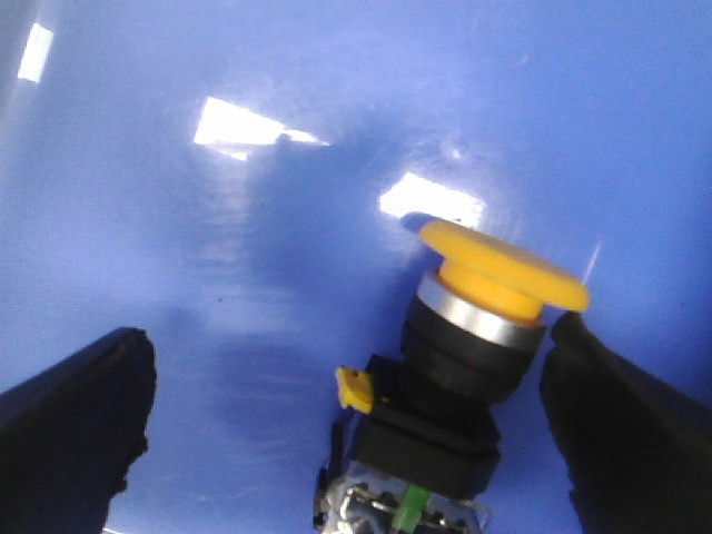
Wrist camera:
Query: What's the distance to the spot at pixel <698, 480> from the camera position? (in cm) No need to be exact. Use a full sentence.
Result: Seen from the camera, the spot at pixel <698, 480> lies at a depth of 7 centimetres.
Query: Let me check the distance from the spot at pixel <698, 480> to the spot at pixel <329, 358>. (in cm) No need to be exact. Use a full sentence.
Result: The spot at pixel <698, 480> and the spot at pixel <329, 358> sit about 9 centimetres from each other.
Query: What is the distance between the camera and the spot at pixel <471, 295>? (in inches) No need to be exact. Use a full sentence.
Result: The z-distance from the camera to the spot at pixel <471, 295> is 4 inches.
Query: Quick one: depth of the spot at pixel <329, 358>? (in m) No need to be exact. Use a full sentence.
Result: The camera sees the spot at pixel <329, 358> at a depth of 0.14 metres.
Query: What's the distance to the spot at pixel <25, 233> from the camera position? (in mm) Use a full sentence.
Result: From the viewpoint of this photo, the spot at pixel <25, 233> is 136 millimetres away.
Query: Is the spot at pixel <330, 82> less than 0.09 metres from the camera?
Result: No.
